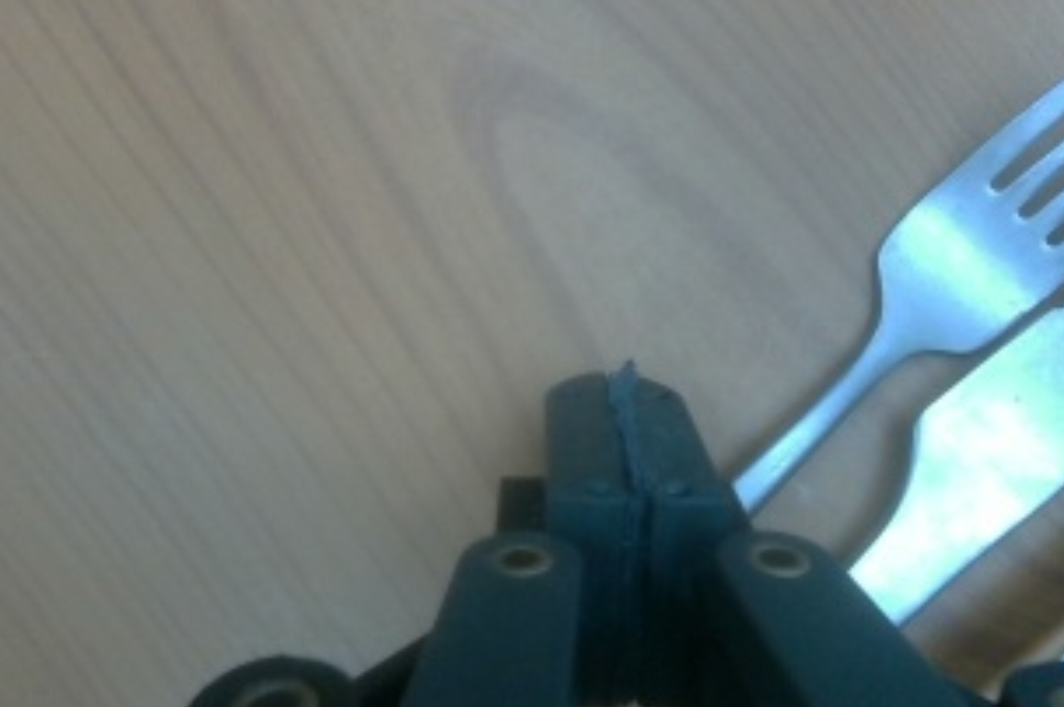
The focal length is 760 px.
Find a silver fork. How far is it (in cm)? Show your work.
Position in the image: (974, 264)
Opposite edges: (953, 174), (1051, 293)
Size in the image = √((1051 − 953)² + (293 − 174)²) = 154 px
Physical size ≈ 2.4 cm
Depth = focal length × physical size ÷ size in the image = 760 × 2.4 ÷ 154 = 11.8 cm
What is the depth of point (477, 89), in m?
0.119
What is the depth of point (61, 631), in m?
0.110
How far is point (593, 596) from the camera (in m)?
0.077
